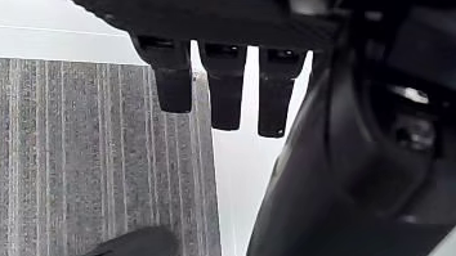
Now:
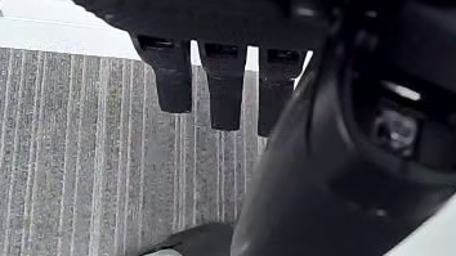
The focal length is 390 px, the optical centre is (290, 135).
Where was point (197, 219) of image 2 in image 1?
[129, 225]
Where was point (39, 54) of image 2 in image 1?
out of view
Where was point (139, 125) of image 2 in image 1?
[58, 129]
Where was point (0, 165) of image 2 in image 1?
out of view
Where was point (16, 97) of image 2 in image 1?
out of view
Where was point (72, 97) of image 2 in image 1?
out of view
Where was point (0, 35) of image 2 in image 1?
out of view
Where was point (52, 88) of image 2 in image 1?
out of view
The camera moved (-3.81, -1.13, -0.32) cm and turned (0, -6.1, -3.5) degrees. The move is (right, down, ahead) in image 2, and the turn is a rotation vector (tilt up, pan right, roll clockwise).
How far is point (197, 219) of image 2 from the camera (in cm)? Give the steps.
Match in image 1: (129, 225)
Lens distortion: small
Corrected for the turn = (129, 225) rotated by (0, 6.1, 3.5) degrees = (171, 213)
Disparity in x = 171 − 197 = -26 px
Pixels from centre = 171 − 290 = -119 px
Depth = (focal length × move right − pixels from centre × move ahead) ÷ disparity = (390 × (-3.81) − (-119) × (-0.32)) ÷ (-26) = (-1485.9 − 38.08) ÷ (-26) = -1523.98 ÷ (-26) = 58.6 cm
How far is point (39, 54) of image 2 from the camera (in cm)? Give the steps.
Match in image 1: out of view, so can't triangulate
Depth ≈ 57.9 cm
